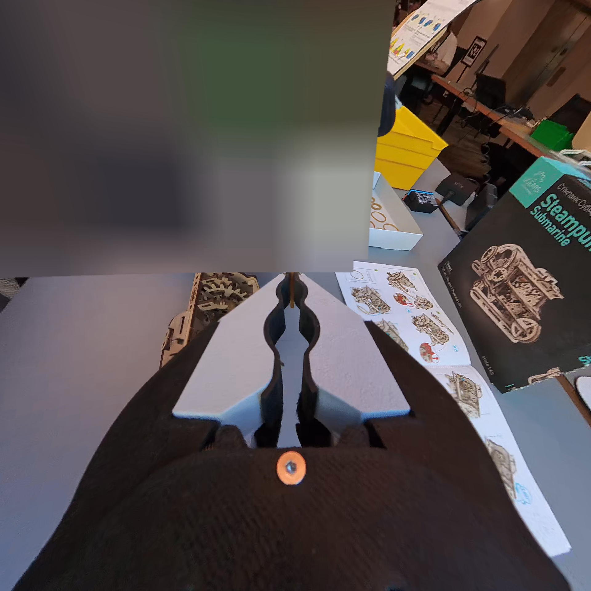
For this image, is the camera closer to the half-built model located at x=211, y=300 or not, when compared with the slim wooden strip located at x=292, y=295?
nope
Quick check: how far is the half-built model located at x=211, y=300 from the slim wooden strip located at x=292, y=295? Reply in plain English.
Close to 75 mm.
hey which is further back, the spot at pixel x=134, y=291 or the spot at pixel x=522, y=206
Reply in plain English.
The more distant is the spot at pixel x=522, y=206.
